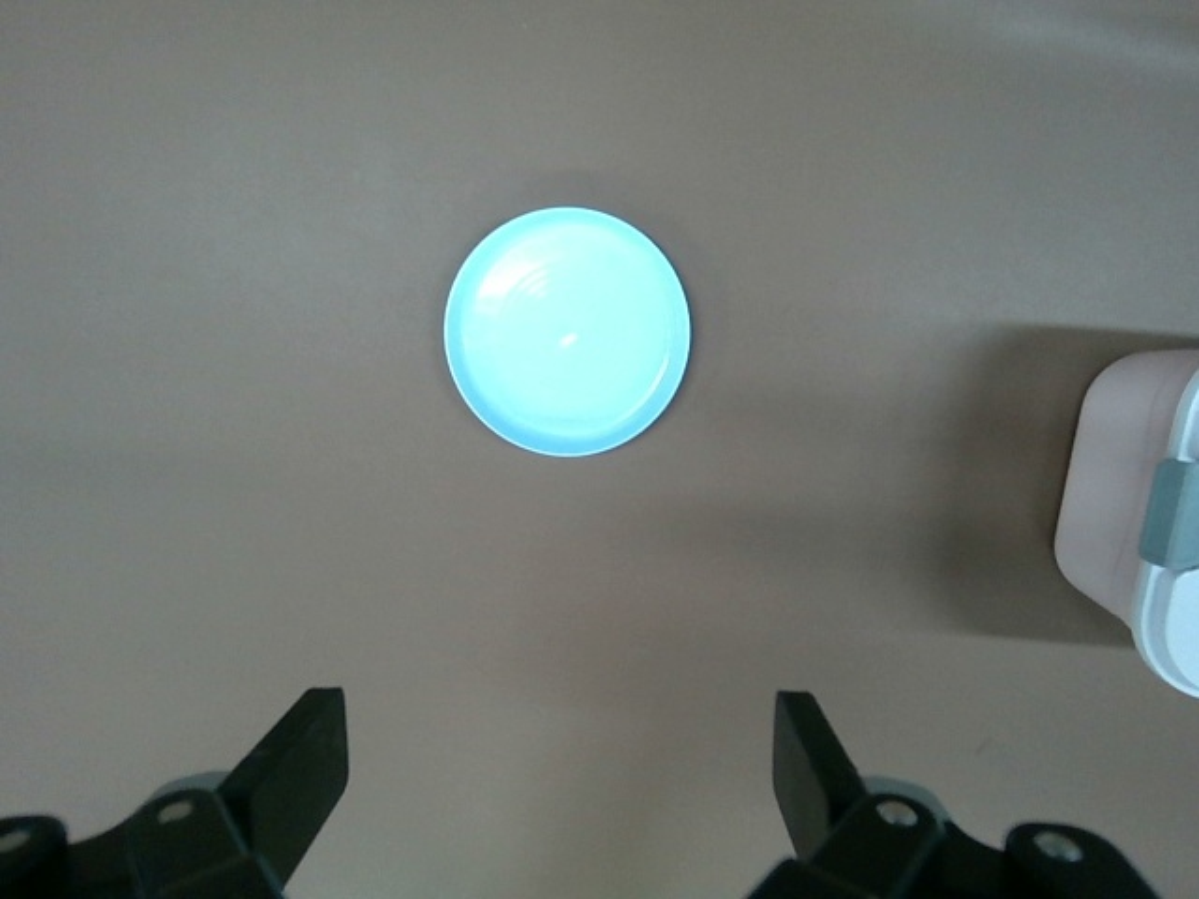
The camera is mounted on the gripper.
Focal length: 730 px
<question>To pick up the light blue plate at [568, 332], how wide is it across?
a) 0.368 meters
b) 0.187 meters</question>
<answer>b</answer>
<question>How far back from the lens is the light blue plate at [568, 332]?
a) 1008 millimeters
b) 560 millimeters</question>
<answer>b</answer>
